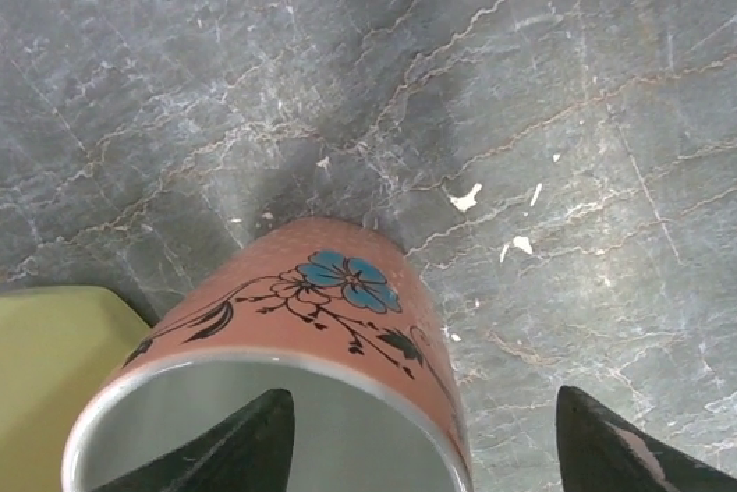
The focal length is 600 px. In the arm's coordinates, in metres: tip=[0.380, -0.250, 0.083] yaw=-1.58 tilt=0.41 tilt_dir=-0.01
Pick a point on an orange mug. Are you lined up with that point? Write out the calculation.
Orange mug: at (311, 322)
Spot straight below the gripper: (423, 288)
Error right in the image ≈ -0.020 m
Error up in the image ≈ 0.034 m (measured parallel to the ground, though from here the point appears below the landing spot)
Image right, in the arm's axes = (cos(yaw), sin(yaw)) = (cos(-1.58), sin(-1.58)) = (-0.009, -1.000)
Image up, in the arm's axes = (-sin(yaw), cos(yaw)) = (1.000, -0.009)
Move = error right × image right + error up × image up = -0.020 × (-0.009, -1.000) + 0.034 × (1.000, -0.009) = (0.034, 0.020) m
Target = tip + move = (0.380, -0.250) + (0.034, 0.020) = (0.414, -0.230) m
Length of the move = √(0.034² + 0.020²) = 0.039 m
Lined up (within 0.02 m)? 0.039 ≥ 0.02, so no
